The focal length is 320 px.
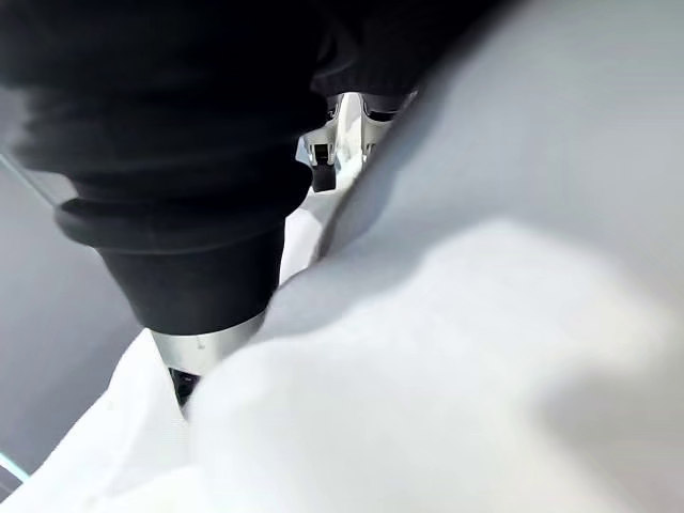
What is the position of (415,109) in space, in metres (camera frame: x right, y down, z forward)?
(0.018, -0.035, 0.070)

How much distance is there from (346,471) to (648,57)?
0.076m

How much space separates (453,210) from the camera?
0.198ft

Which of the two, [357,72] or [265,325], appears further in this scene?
[357,72]

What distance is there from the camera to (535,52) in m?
0.054

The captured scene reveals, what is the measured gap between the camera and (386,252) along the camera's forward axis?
0.206ft

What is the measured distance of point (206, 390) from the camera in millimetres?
64

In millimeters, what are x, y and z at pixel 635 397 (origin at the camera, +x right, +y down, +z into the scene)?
(41, 17, 43)

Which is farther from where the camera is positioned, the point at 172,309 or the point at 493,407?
the point at 172,309

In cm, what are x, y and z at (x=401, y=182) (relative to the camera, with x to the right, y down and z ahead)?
(1.4, -1.8, 6.8)

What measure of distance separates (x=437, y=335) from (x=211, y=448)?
0.045 m

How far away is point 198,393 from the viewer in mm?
66

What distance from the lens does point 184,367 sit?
77mm

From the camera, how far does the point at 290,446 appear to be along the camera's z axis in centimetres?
5.3

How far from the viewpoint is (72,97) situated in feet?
0.136

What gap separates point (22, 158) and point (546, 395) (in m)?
0.086

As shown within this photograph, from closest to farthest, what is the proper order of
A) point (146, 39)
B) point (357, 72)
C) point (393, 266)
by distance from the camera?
1. point (146, 39)
2. point (393, 266)
3. point (357, 72)

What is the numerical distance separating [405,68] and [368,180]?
3.9 centimetres

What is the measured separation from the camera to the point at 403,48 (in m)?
0.083

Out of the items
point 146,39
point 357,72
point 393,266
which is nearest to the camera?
point 146,39

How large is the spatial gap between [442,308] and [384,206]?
2.5 centimetres

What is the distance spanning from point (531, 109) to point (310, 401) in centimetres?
6.2
